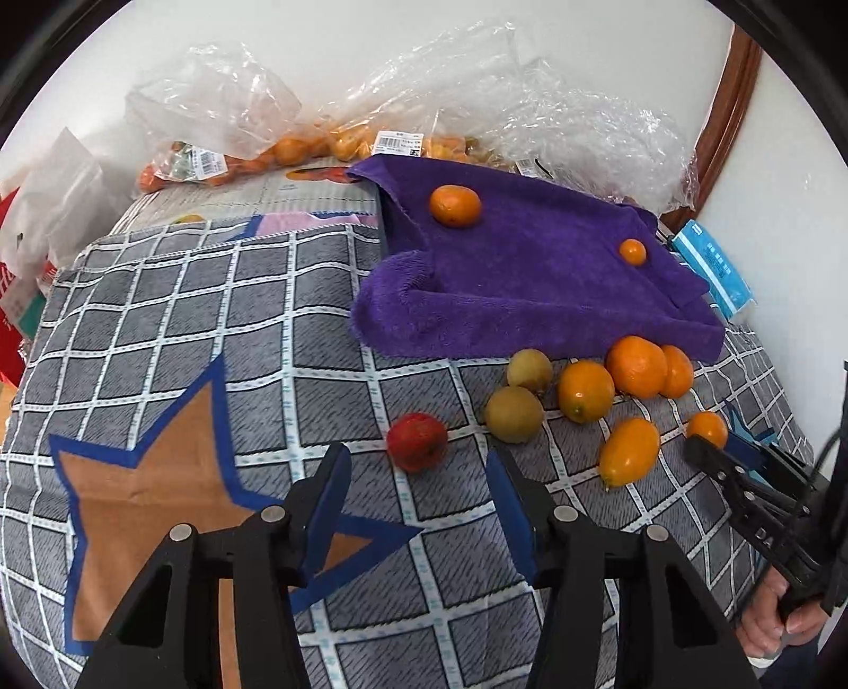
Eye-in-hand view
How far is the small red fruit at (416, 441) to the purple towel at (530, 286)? approx. 15.2 centimeters
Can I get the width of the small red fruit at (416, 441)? approx. 2.4 centimeters
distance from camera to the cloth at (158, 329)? approx. 15.0 centimeters
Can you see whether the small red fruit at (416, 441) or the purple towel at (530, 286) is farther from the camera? the purple towel
